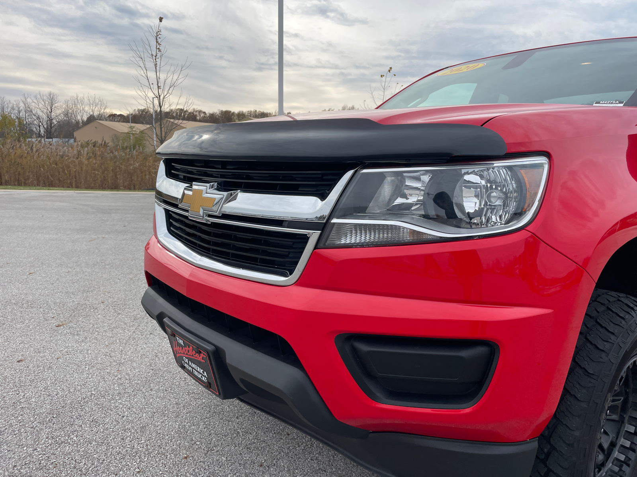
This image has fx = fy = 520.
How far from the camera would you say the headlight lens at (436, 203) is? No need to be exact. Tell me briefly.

Somewhere near 1.3 m.

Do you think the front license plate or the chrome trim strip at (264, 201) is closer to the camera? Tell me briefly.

The closer one is the chrome trim strip.

